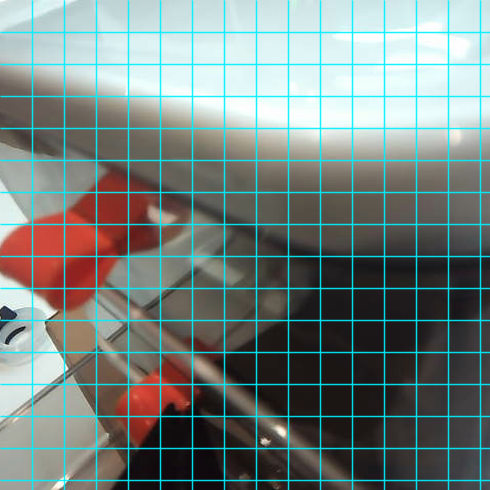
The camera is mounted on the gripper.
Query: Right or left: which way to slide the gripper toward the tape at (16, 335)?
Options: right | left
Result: left
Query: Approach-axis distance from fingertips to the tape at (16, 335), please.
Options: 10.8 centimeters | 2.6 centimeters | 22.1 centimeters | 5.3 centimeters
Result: 22.1 centimeters
